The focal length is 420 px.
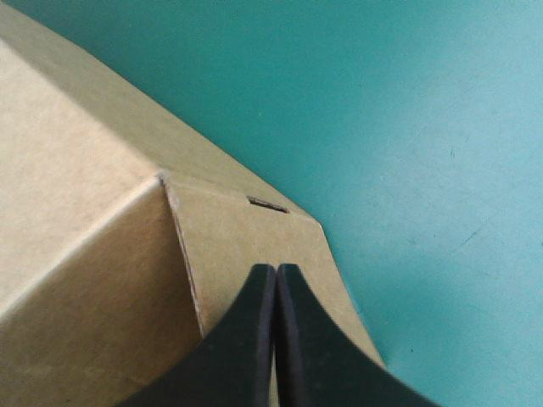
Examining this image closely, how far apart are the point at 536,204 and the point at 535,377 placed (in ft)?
0.330

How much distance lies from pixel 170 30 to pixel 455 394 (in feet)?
1.171

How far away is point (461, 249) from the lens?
268 millimetres

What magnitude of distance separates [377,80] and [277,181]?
104 mm

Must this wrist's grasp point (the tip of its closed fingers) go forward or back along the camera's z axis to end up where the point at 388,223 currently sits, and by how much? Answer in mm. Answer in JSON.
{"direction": "forward", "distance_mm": 162}

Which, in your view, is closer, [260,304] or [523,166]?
[260,304]

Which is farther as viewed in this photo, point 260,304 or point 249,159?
point 249,159

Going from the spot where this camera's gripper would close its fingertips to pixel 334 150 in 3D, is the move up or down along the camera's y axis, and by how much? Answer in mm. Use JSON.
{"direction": "up", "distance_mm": 57}

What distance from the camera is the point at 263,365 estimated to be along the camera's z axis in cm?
7.2

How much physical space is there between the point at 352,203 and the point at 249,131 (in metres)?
0.102

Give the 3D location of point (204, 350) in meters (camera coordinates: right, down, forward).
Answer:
(-0.012, 0.030, 0.076)

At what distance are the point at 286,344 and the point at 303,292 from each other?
1.7 cm

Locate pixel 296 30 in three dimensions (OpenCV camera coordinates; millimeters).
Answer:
(21, -123, 339)

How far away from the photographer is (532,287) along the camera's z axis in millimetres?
251

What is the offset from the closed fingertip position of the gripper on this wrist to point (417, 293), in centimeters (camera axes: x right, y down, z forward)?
(9.3, 3.9, 14.9)

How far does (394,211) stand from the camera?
285 mm

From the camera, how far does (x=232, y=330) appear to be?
8.4 centimetres

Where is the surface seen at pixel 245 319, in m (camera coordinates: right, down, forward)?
(-0.005, 0.028, 0.088)

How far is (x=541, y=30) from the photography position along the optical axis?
0.278 metres

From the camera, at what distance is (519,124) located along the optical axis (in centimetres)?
27.1

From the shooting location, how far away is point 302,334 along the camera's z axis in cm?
8.2

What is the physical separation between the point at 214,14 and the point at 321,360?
35.1 cm

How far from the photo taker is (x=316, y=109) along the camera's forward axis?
1.049 feet

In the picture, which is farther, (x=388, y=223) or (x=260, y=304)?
(x=388, y=223)

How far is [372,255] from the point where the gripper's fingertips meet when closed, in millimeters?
177
